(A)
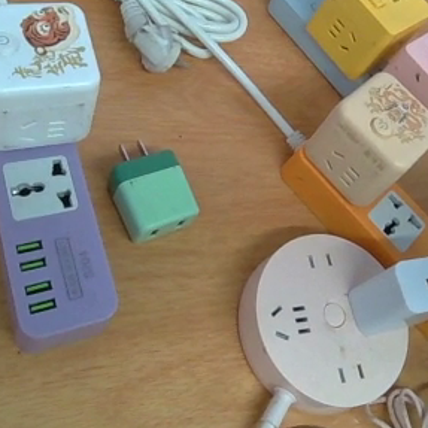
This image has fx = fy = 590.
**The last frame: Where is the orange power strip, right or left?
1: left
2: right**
2

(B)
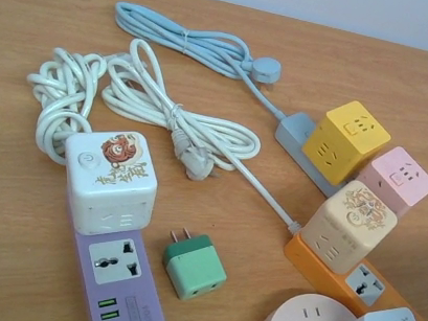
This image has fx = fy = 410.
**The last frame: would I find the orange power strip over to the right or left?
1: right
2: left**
1

